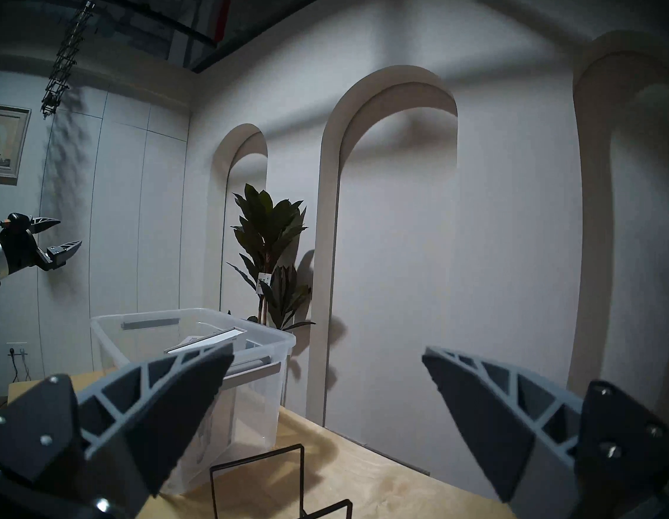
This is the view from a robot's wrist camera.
Input: From the camera, how far is point (269,334)? In meters, please. Digits only.
Output: 0.58
Input: Depth reading at point (562,70)? In meters, please. Digits only.
Output: 0.98
Input: Compared with point (207,160), is point (386,78) farther from the camera? Answer yes or no.
Output: No.
Input: Which of point (172,81) or point (307,234) is the shorter distance from the camera?
Output: point (307,234)
Input: Any idea how far point (585,251) is from point (307,234)? In meters, please. Digits only.
Output: 1.40
Input: Please give distance of point (172,81) from point (386,78). In meters, please. Digits only.
Output: 2.11
Input: Distance, point (207,160) to point (562,70)? In meters, please. Digits only.
Output: 2.54
Input: In this picture, how far from the camera is point (585,251)? In meters, please. Digits only.
Output: 1.09
